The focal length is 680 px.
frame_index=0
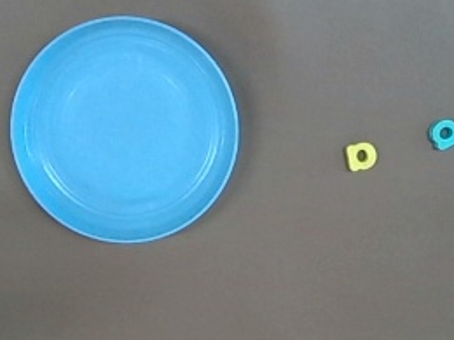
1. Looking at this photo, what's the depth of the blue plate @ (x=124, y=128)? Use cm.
60.0 cm
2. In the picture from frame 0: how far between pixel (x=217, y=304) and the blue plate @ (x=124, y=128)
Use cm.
18.5 cm
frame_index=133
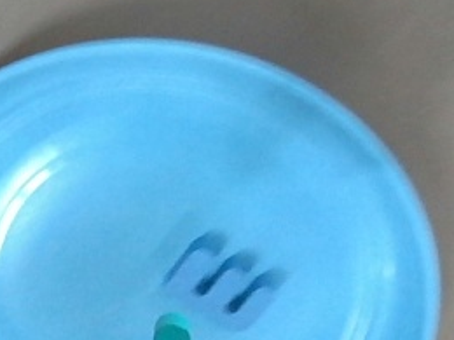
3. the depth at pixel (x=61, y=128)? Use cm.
22.3 cm
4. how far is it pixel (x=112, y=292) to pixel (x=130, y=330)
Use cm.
1.8 cm
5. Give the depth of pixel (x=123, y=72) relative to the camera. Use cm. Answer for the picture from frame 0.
59.1 cm
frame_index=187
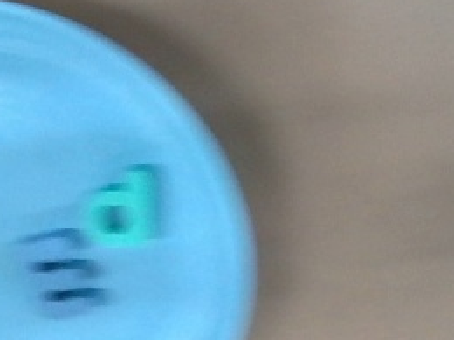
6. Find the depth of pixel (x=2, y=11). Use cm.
21.4 cm
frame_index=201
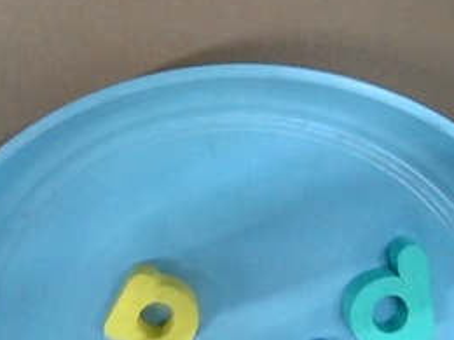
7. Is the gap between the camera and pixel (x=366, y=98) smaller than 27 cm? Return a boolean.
true
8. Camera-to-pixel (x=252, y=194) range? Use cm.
19.4 cm
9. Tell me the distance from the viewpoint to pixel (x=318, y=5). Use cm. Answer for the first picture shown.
59.5 cm
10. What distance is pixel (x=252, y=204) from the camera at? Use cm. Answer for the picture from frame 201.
19.5 cm
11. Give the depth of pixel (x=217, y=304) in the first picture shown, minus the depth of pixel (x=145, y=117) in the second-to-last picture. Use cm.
39.5 cm
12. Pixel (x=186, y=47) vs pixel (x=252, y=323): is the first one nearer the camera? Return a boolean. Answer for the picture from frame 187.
true
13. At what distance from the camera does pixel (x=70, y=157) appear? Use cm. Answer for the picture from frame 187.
25.3 cm
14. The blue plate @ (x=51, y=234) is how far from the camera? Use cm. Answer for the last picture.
19.4 cm
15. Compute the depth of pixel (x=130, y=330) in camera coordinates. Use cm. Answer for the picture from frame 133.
25.6 cm
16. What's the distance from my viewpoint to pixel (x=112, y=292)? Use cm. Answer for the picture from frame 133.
25.0 cm
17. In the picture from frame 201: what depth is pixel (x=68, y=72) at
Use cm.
18.6 cm
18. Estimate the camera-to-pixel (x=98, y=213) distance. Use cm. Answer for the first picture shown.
60.7 cm
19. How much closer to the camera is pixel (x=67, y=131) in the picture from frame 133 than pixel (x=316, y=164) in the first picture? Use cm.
39.5 cm
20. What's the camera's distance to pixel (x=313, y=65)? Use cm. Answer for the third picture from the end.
22.4 cm
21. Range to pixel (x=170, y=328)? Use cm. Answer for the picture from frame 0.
63.7 cm
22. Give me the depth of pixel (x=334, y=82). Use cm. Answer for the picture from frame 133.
22.7 cm
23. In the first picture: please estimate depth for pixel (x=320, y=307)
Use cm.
64.1 cm
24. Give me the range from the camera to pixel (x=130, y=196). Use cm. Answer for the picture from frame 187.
25.1 cm
